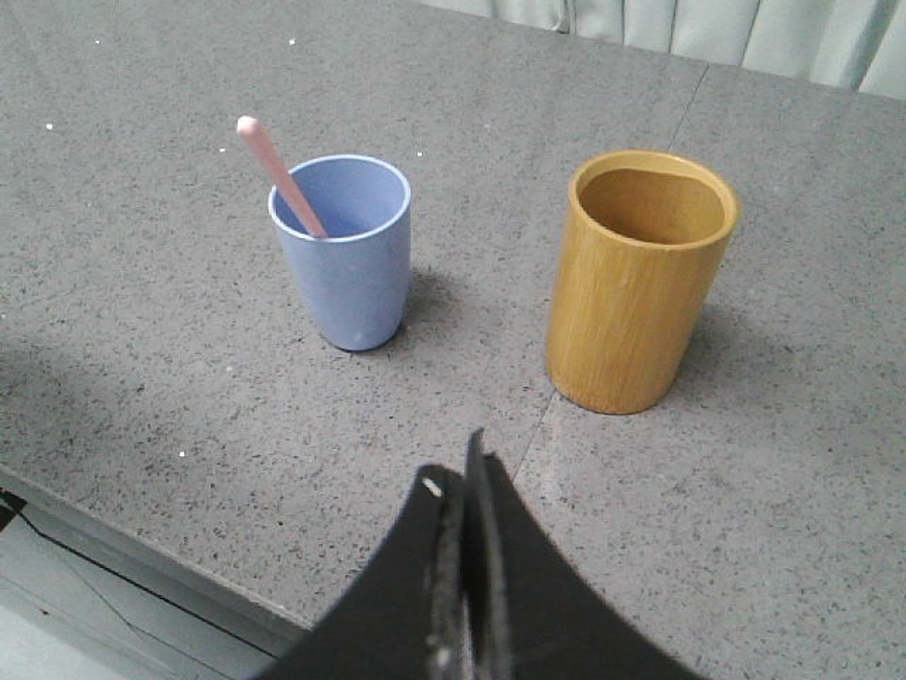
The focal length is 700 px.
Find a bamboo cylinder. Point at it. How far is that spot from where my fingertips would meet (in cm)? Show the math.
Where the fingertips would meet: pixel (466, 515), depth ≈ 11.7 cm
Bamboo cylinder: pixel (653, 218), depth ≈ 39.3 cm
Ahead = object depth − fingertip depth = 39.3 − 11.7 = 27.6 cm
Right of the fingertips ≈ 11.2 cm
Down from the fingertips ≈ -9.1 cm
Total distance = √(ahead² + right² + down²) = √(27.6² + 11.2² + (-9.1)²) = 31.1 cm
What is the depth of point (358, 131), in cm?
62.8
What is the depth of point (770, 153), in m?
0.599
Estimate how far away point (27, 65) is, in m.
0.710
